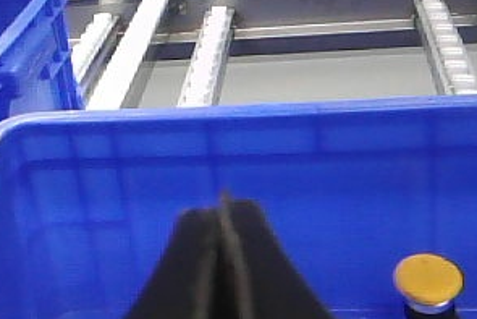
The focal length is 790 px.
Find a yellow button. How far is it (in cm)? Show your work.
Pixel: (429, 280)
Edge pixels: (397, 268), (461, 290)
Span in the image = √((461 − 397)² + (290 − 268)²) = 68 px
Physical span ≈ 3.8 cm
Distance = focal length × physical span ÷ span in the image = 790 × 3.8 ÷ 68 = 44.1 cm
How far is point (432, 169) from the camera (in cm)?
50.5
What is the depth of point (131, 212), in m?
0.55
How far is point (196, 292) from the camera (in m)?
0.09
